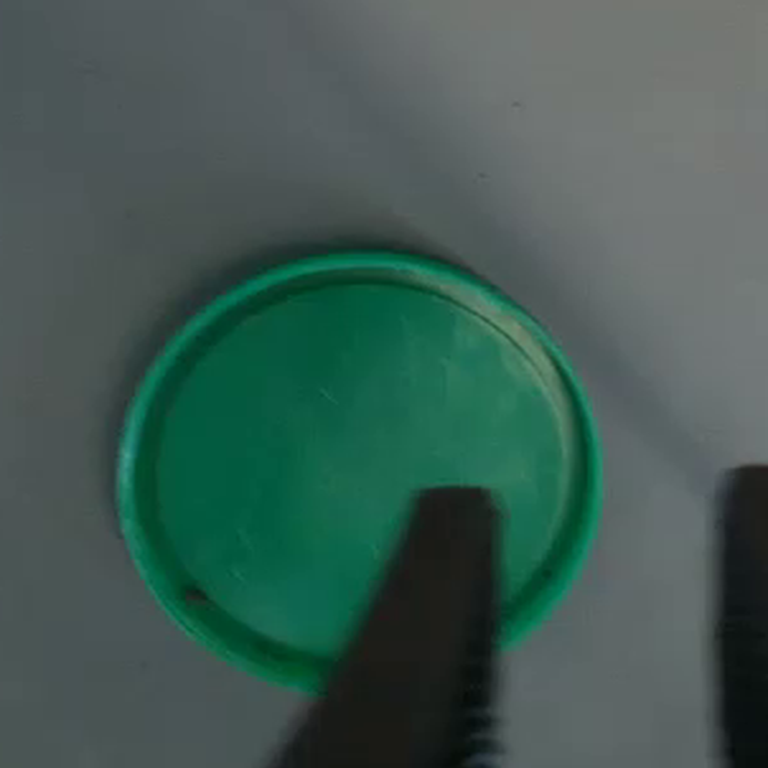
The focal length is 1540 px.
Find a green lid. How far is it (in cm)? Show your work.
Position in the image: (347, 382)
Edge pixels: (120, 519), (585, 407)
Span in pixels = √((585 − 120)² + (519 − 407)²) = 478 px
Physical span ≈ 8.5 cm
Depth = focal length × physical span / span in pixels = 1540 × 8.5 / 478 = 27.4 cm
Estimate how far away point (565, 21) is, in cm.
27.1
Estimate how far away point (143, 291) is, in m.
0.272
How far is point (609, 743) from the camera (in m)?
0.304
